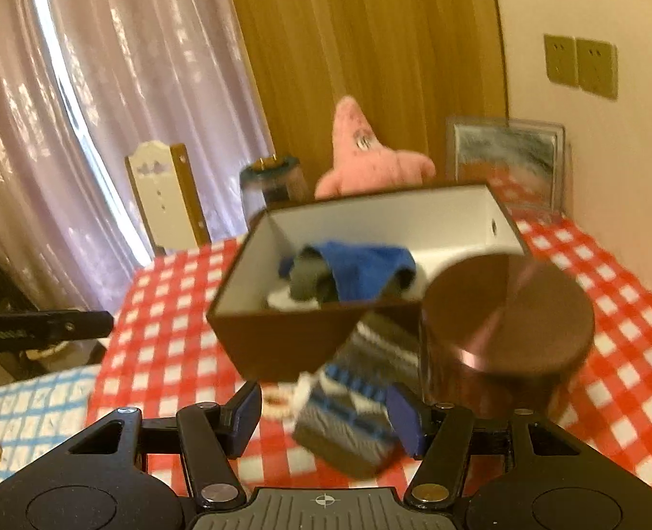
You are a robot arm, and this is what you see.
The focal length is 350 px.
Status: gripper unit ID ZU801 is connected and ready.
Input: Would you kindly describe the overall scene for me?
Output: A table with a red and white checked cloth holds an open box with fabric items inside, a shiny brown round container, and a pink plush toy behind them. Pale curtains hang on the left, with a wooden panel and a light wall behind the table. Black gripper parts are visible along the bottom edge.
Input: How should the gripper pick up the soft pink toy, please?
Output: Gently, with a light squeeze around its body
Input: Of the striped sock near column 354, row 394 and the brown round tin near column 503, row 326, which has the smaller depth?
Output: the brown round tin
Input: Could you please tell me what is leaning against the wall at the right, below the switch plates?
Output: A framed picture
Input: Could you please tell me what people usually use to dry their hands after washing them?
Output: A towel
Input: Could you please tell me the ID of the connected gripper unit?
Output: ZU801
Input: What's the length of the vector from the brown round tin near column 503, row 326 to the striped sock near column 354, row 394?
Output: 6.7 inches
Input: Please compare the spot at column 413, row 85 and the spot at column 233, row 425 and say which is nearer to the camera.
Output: the spot at column 233, row 425
